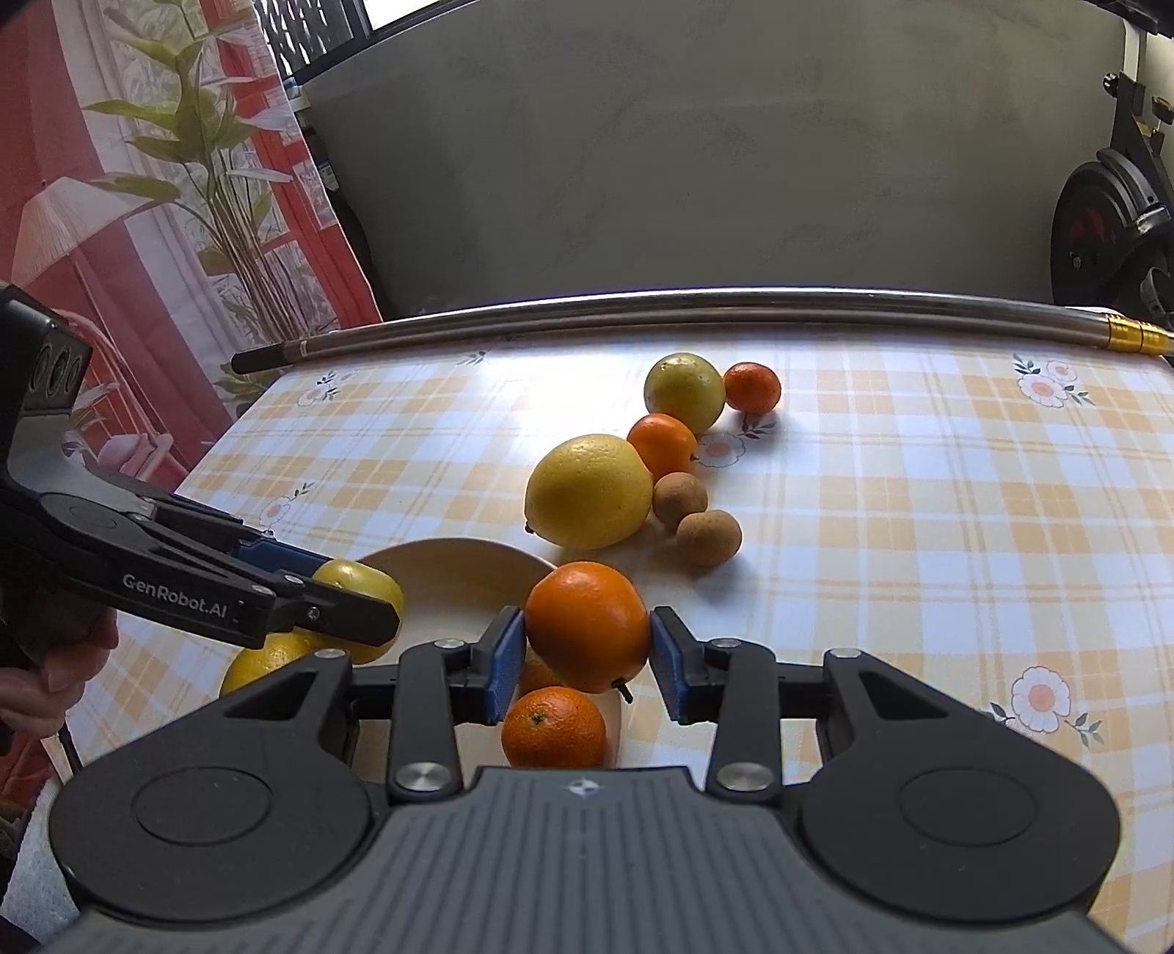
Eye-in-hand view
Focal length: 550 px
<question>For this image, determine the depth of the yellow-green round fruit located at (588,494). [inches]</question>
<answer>9.6 in</answer>
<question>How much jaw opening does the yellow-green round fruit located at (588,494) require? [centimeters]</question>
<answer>5.8 cm</answer>
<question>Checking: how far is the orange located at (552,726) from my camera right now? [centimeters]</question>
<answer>17.6 cm</answer>
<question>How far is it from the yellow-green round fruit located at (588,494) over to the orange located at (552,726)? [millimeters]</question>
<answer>105 mm</answer>
